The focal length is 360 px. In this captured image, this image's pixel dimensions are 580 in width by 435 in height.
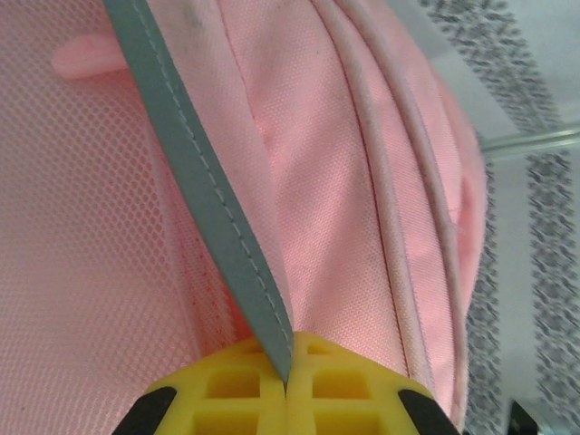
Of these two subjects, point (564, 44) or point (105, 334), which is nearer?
point (105, 334)

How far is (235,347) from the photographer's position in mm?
80

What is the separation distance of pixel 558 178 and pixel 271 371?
0.83m

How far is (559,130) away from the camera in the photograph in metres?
0.68

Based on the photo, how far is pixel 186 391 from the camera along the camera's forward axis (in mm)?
63

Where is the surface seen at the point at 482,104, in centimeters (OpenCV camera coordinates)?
(34.2, -20.0, 60.8)

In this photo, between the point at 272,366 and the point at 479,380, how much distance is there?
847 millimetres

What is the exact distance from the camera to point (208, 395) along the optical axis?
0.07 m

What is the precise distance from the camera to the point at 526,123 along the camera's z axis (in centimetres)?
67.5

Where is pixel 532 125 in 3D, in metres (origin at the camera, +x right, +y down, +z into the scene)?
(0.482, -0.184, 0.683)

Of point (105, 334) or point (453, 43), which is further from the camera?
point (453, 43)

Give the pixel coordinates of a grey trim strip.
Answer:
(213, 213)

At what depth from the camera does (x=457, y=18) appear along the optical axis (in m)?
0.41

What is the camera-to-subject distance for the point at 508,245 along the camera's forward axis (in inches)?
29.09

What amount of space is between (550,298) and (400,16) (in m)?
0.60

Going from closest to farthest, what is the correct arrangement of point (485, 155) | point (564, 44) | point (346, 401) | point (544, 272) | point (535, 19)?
1. point (346, 401)
2. point (535, 19)
3. point (564, 44)
4. point (544, 272)
5. point (485, 155)

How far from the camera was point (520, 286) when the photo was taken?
0.71 m

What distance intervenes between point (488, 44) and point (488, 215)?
430 mm
